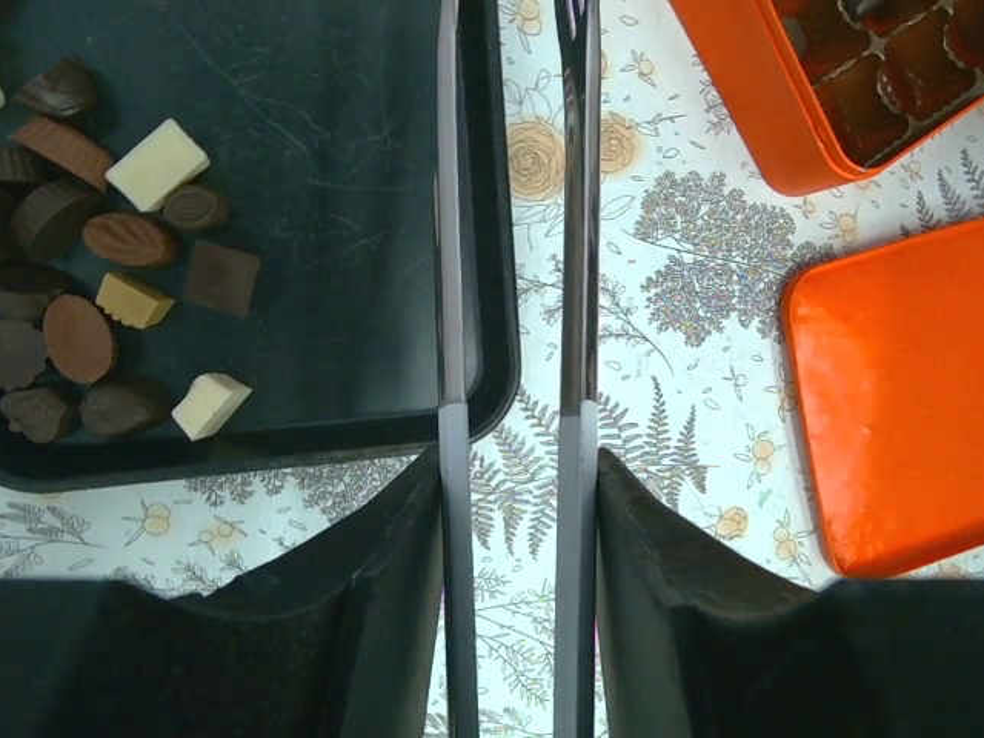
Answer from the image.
fingertip-to-orange box seen at (x=932, y=323) lateral offset: 9 inches right.
the black tray seen at (x=294, y=83) fingertip range: 9 inches.
viewer distance to the chocolate seen at (x=3, y=354): 11 inches.
the chocolate seen at (x=3, y=354) left-right offset from the fingertips: 8 inches left.
the orange box seen at (x=932, y=323) distance along gripper axis: 7 inches.
